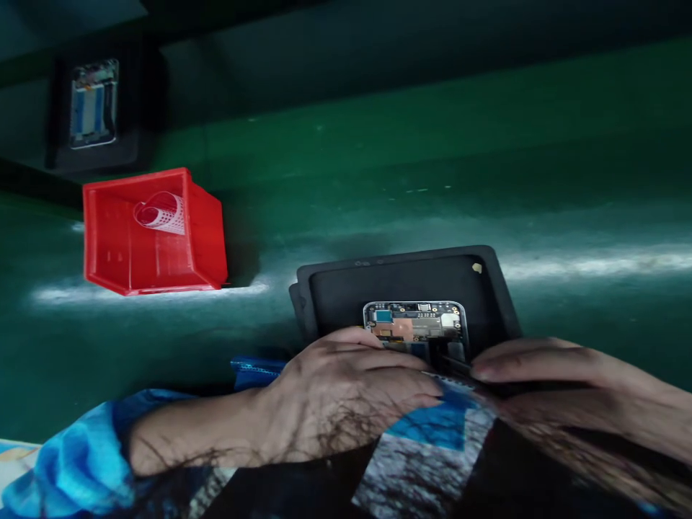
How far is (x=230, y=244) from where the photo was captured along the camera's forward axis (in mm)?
240

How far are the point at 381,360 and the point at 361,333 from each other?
0.033 m

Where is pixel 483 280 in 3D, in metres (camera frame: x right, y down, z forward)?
(0.107, 0.023, 0.205)

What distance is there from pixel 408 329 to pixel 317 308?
7.7cm

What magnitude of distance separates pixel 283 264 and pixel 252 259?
3.6 centimetres

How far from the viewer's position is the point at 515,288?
23.6 centimetres

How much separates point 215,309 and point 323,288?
13.1 cm

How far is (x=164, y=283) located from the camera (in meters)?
0.228

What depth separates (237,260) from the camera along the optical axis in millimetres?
236

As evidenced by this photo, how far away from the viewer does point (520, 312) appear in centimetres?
23.4

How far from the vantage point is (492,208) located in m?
0.244

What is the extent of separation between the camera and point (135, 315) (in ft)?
0.736

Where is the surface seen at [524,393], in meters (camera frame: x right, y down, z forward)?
(0.089, 0.091, 0.133)

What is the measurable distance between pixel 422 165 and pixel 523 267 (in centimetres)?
15.9

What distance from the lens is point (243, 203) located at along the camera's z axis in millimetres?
247

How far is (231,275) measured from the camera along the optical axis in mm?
233

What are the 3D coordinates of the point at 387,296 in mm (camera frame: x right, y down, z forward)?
(33, 42, 201)

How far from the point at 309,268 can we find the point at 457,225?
0.154 meters
